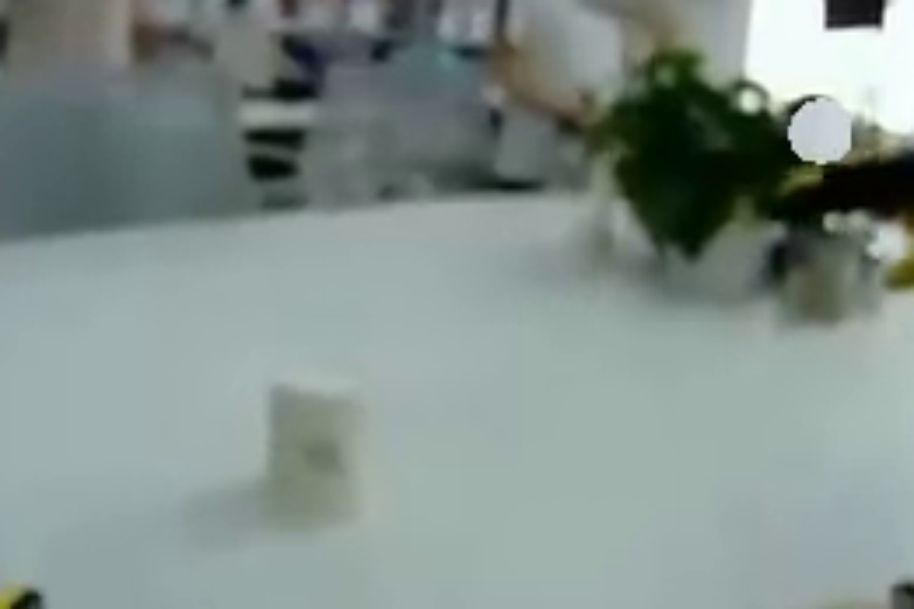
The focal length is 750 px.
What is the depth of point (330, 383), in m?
0.41
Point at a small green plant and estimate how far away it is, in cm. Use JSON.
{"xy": [698, 152], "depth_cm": 82.1}
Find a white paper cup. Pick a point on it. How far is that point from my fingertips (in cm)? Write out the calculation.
Where the fingertips would meet: at (439, 568), depth ≈ 12.4 cm
White paper cup: at (316, 418), depth ≈ 39.9 cm
Ahead = object depth - fingertip depth = 39.9 - 12.4 = 27.5 cm
Right of the fingertips ≈ -7.3 cm
Down from the fingertips ≈ 2.5 cm
Total distance = √(ahead² + right² + down²) = √(27.5² + (-7.3)² + 2.5²) = 28.6 cm
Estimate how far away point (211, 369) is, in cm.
60.3
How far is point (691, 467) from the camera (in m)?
0.50
